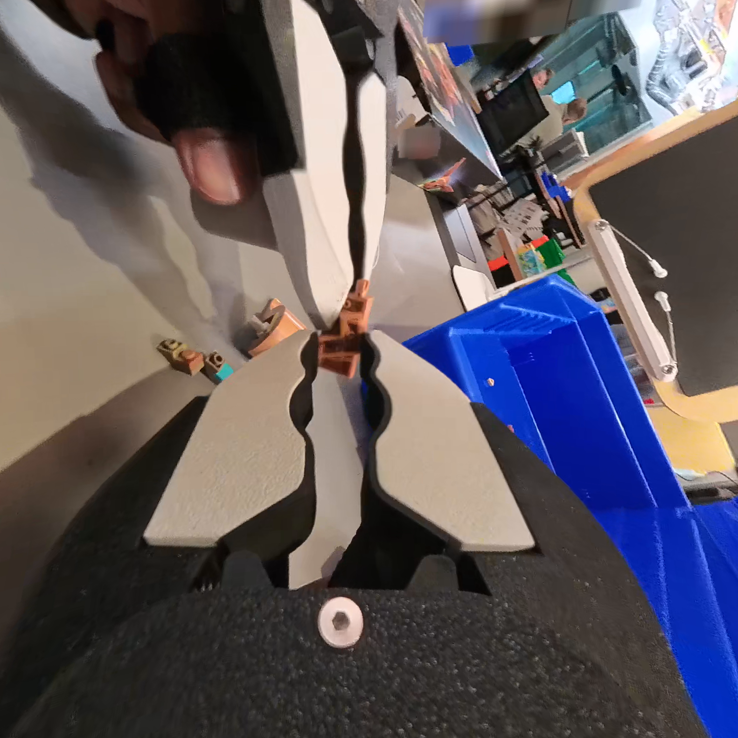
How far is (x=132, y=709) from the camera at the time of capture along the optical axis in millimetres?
41

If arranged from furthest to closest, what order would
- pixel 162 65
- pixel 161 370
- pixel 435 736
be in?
pixel 161 370 > pixel 162 65 > pixel 435 736

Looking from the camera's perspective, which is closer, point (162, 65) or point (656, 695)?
point (656, 695)

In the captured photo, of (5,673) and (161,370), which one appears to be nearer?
(5,673)

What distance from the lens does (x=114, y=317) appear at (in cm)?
14.2

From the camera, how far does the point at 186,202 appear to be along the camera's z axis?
0.617ft

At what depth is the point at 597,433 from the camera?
0.415 m

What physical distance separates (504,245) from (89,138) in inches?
69.76

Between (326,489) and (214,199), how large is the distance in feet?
0.493

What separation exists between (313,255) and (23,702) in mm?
108

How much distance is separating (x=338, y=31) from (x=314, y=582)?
0.725 ft

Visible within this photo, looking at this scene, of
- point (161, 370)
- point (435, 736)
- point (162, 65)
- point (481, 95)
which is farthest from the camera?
point (481, 95)

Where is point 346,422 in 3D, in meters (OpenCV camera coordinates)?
(-0.015, 0.032, 0.233)

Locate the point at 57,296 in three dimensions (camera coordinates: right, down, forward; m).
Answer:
(-0.114, -0.027, 0.128)

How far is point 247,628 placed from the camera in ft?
0.160

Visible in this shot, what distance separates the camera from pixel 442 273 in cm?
46.3

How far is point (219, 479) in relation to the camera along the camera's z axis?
72mm

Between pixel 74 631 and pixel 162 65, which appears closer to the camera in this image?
pixel 74 631

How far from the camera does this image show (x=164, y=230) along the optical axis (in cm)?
17.2

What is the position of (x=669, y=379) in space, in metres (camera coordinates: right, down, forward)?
(0.355, 0.011, 0.479)

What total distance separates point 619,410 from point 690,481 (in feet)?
6.830

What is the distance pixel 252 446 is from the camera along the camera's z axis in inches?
3.13

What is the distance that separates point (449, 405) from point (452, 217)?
0.555 meters
